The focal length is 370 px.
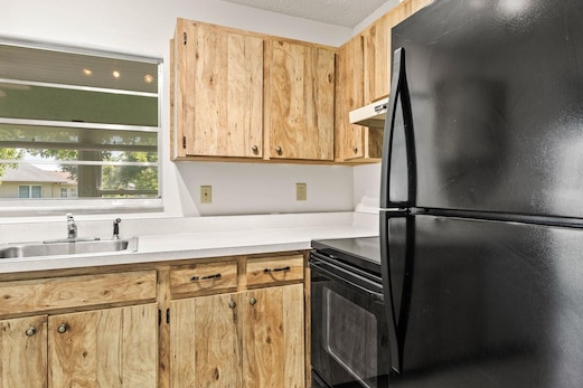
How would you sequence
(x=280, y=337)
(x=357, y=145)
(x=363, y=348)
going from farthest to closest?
1. (x=357, y=145)
2. (x=280, y=337)
3. (x=363, y=348)

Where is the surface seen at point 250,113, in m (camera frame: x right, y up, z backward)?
(-0.25, 0.49, -2.29)

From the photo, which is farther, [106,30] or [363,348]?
[106,30]

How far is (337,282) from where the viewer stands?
160 centimetres

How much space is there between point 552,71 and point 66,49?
2557mm

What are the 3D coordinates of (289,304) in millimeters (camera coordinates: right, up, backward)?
(-10, -603, -1974)

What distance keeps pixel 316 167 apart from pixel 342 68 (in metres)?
0.74

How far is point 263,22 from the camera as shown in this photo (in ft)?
9.04

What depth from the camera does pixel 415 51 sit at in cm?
98

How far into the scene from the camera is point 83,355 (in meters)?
1.60

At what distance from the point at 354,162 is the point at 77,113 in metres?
1.81

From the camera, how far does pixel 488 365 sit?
0.75m

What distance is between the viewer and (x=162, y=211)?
2.44 m

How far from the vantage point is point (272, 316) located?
1.94 meters

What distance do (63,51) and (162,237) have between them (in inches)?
50.2

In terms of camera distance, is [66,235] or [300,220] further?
[300,220]

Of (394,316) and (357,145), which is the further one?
(357,145)

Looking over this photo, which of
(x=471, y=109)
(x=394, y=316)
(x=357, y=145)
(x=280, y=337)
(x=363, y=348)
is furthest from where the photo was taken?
(x=357, y=145)

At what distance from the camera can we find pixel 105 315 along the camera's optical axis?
1646 mm

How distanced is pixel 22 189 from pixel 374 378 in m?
2.21

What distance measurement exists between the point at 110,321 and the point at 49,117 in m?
1.38

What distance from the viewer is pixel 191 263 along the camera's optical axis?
1807 mm

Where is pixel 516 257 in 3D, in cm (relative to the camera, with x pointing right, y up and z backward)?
(45, -13, -70)
